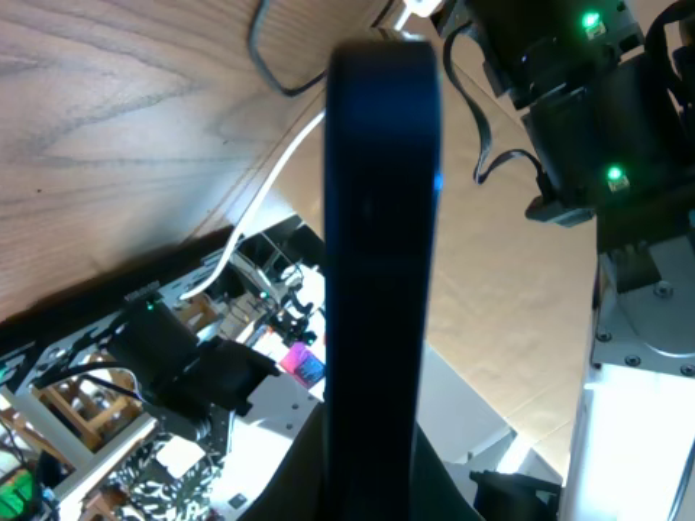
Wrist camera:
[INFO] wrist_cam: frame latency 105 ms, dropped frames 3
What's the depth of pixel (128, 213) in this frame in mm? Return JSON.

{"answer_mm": 344}

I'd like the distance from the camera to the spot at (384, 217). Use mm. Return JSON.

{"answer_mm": 50}

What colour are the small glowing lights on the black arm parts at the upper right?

Green

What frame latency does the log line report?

The log line reports a frame latency of 105 ms.

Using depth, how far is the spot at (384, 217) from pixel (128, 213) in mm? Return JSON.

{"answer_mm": 337}

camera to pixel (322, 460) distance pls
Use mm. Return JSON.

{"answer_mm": 68}

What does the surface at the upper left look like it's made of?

Wood

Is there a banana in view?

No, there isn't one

